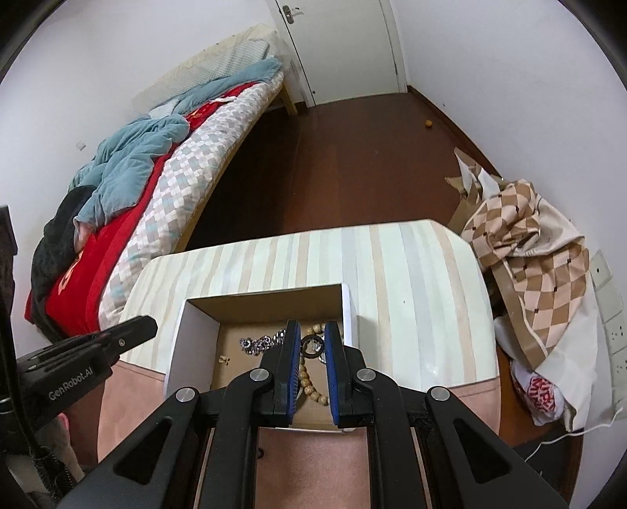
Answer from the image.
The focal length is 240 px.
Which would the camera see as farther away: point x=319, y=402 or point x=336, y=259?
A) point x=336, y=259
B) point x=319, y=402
A
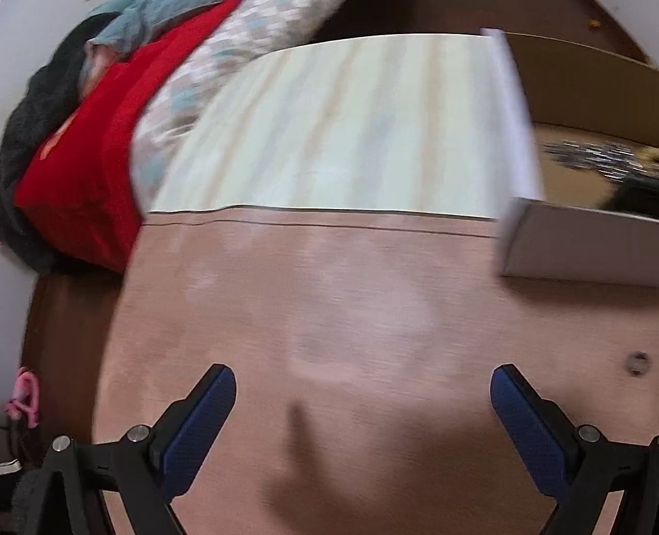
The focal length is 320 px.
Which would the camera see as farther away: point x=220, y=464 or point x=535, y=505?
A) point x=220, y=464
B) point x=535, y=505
A
